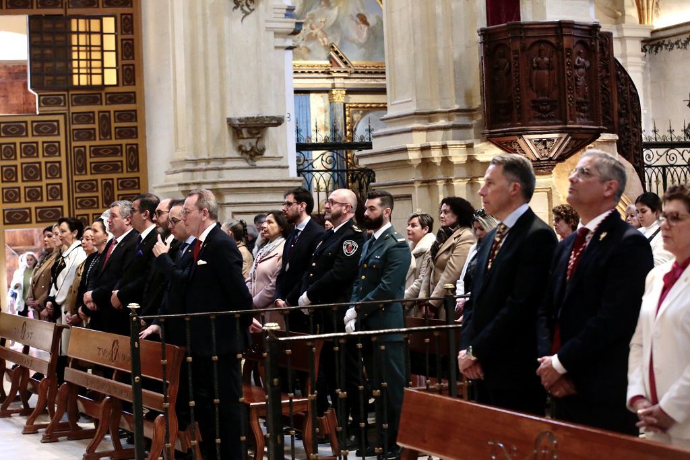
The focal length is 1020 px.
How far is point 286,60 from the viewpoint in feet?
45.3

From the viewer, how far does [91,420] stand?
27.7 ft

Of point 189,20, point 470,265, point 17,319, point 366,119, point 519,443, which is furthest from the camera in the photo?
point 366,119

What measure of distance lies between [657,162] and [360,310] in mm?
13014

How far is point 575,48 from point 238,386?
450cm

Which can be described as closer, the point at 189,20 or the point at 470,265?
the point at 470,265

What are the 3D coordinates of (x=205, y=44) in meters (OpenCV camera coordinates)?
(-1.73, -2.31, 12.66)

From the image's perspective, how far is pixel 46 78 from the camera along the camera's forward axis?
14227mm

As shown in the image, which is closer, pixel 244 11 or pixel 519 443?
pixel 519 443

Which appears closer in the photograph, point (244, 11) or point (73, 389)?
point (73, 389)

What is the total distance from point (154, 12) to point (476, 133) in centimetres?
617

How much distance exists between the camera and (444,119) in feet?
31.9

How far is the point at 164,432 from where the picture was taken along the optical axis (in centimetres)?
597

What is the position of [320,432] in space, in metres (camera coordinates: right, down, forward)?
(-0.15, 1.27, 6.39)

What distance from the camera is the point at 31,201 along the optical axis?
14.3 metres

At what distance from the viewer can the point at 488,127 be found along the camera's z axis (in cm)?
900

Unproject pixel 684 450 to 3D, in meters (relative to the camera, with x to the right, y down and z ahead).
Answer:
(0.92, 0.59, 2.75)

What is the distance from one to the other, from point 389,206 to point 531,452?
3583 millimetres

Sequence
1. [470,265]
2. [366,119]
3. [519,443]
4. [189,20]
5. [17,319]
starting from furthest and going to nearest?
[366,119]
[189,20]
[17,319]
[470,265]
[519,443]

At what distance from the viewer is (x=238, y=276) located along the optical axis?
240 inches

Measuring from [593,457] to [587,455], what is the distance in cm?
3

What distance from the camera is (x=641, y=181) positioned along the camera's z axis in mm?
11008

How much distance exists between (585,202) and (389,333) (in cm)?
118
